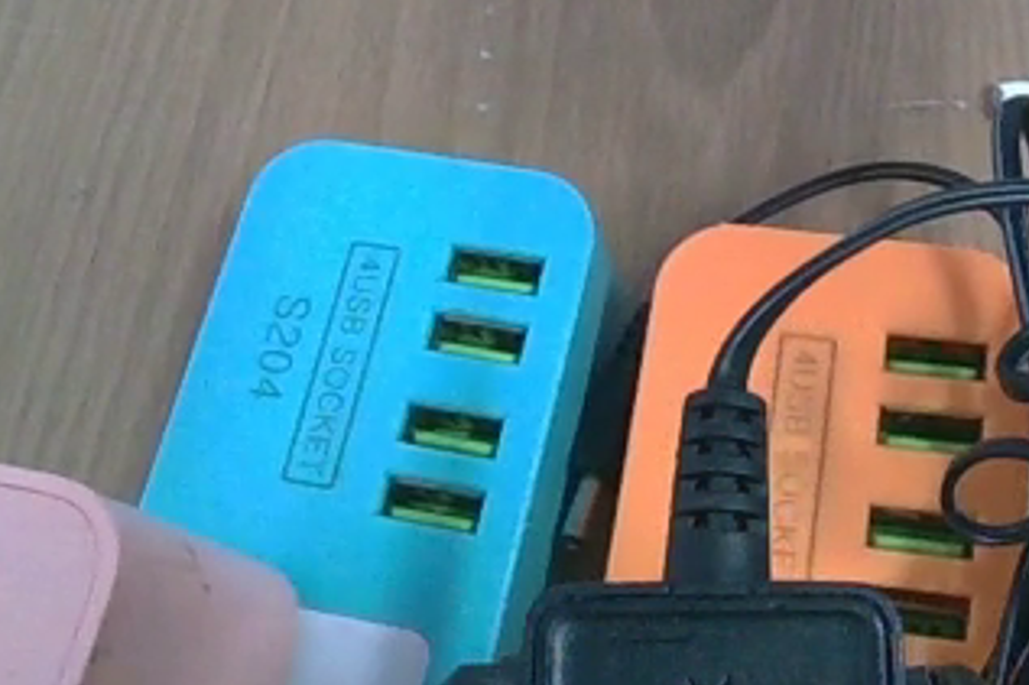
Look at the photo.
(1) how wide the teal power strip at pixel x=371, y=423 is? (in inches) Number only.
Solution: 2.0
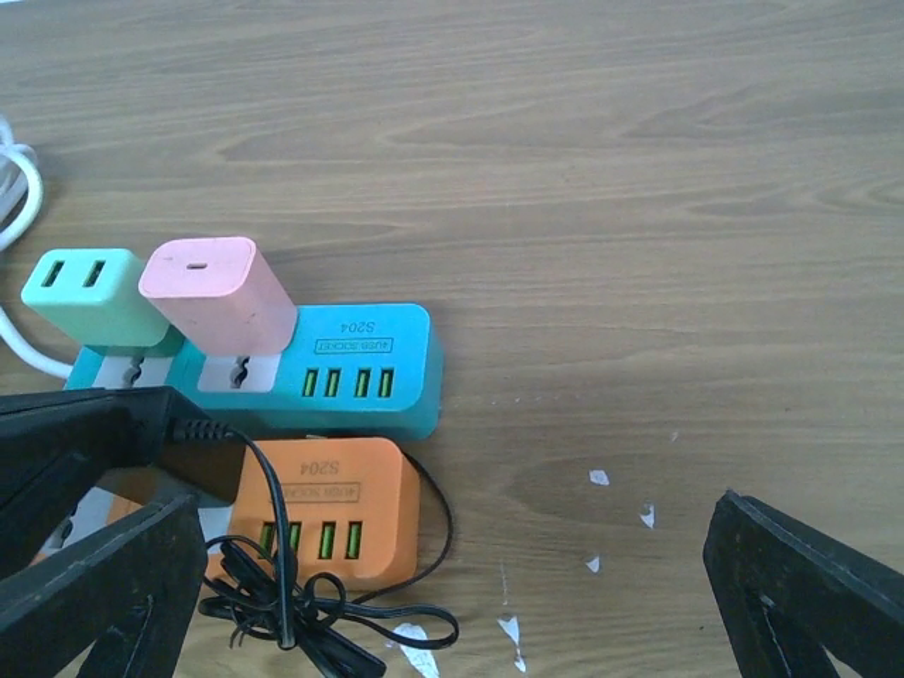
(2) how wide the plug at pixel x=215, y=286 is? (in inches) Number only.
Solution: 2.0
